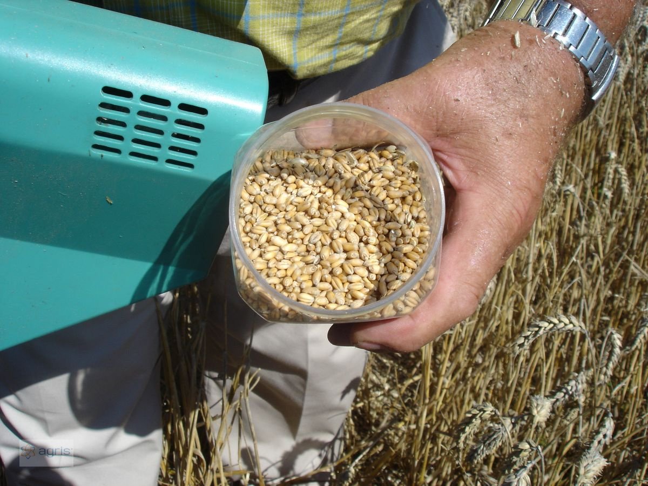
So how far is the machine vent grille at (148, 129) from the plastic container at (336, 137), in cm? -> 9.5
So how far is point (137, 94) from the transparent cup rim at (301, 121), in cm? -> 7.8
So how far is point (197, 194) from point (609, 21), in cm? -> 26.1
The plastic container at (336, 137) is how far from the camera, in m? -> 0.443
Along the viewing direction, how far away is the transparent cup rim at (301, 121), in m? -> 0.423
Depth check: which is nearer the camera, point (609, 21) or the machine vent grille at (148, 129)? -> machine vent grille at (148, 129)
